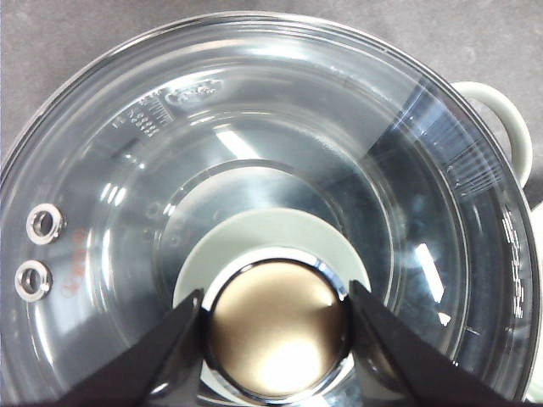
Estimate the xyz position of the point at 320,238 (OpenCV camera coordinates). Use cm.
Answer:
(1.4, 1.4, 14.6)

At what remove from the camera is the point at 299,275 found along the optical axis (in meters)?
0.111

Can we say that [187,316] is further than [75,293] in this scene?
No

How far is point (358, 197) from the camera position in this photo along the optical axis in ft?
0.902

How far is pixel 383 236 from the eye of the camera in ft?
0.879

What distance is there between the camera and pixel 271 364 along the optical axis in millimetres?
99

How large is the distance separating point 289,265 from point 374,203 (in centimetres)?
17.0

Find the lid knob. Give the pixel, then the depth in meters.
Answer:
(275,326), 0.100 meters

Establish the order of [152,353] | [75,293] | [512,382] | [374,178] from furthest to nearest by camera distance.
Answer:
1. [374,178]
2. [75,293]
3. [512,382]
4. [152,353]

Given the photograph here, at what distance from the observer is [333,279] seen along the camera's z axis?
112 mm

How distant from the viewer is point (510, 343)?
0.595 ft

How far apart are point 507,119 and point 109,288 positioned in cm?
24.1

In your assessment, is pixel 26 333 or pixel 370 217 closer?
pixel 26 333

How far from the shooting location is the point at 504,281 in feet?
0.620

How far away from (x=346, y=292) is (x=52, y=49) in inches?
11.88

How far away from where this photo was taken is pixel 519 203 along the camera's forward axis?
18.7cm

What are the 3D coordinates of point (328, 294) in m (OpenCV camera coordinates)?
(0.013, 0.026, 0.109)

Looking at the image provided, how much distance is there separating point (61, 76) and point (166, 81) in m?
0.175
